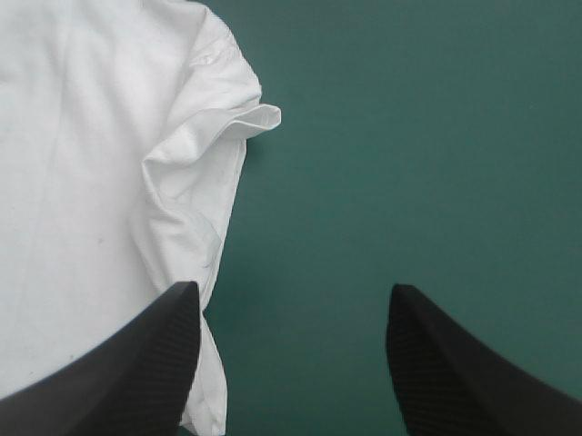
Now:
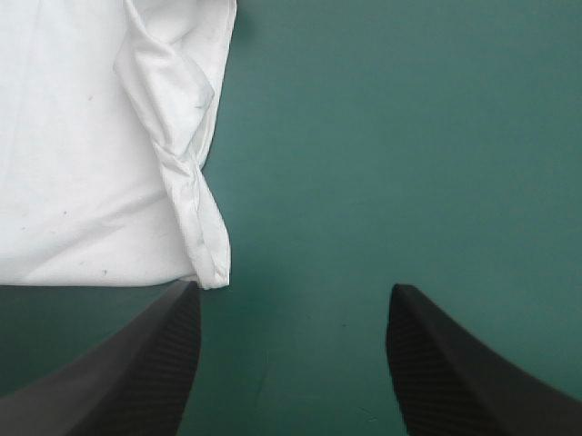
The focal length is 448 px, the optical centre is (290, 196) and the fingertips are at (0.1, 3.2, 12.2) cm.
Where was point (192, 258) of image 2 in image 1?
[193, 417]
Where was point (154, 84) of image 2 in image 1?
[166, 253]
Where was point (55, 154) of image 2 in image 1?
[64, 297]
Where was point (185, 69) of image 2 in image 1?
[196, 233]
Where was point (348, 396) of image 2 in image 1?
out of view
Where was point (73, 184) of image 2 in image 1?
[80, 327]
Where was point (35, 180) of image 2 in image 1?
[44, 324]
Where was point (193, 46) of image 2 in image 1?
[202, 189]
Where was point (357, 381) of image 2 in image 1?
out of view
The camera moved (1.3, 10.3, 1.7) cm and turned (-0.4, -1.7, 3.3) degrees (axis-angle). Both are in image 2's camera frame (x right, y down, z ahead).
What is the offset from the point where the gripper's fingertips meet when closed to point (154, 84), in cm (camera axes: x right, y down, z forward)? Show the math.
Same point in image 1: (166, 253)
Lens distortion: small
Without the rotation = (166, 253) rotated by (0.4, 1.7, -3.3) degrees = (184, 256)
Disparity in y = 256 - 84 = 172 px
Pixels from centre = 256 - 196 = 60 px
Depth = (focal length * move down - pixels from centre * move ahead) / disparity = (448 * 10.3 - 60 * 1.7) / 172 = (4614.4 - 102) / 172 = 4512.4 / 172 = 26.2 cm
Right of the camera = (x - centre x) * depth / focal length = (154 - 290) * 26.2 / 448 = -8.0 cm
Down from the camera = (y - centre y) * depth / focal length = (84 - 196) * 26.2 / 448 = -6.5 cm
From the fingertips = (right, down, depth) - fingertips = (-8.0, -6.5, 26.2) - (0.1, 3.2, 12.2) = (-8.1, -9.7, 14.0) cm
If I closed now, would that point be between the fingertips? no
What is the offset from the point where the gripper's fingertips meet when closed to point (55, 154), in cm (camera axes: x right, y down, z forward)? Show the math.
Same point in image 1: (64, 297)
Lens distortion: small
Without the rotation = (64, 297) rotated by (0.4, 1.7, -3.3) degrees = (87, 305)
Disparity in y = 305 - 154 = 151 px
Pixels from centre = 305 - 196 = 109 px
Depth = (focal length * move down - pixels from centre * move ahead) / disparity = (448 * 10.3 - 109 * 1.7) / 151 = (4614.4 - 185.3) / 151 = 4429.1 / 151 = 29.3 cm
Right of the camera ≈ -15.2 cm
Down from the camera ≈ -2.7 cm
From the fingertips = (right, down, depth) - fingertips = (-15.2, -2.7, 29.3) - (0.1, 3.2, 12.2) = (-15.3, -5.9, 17.1) cm
If I closed now, would that point be between the fingertips? no
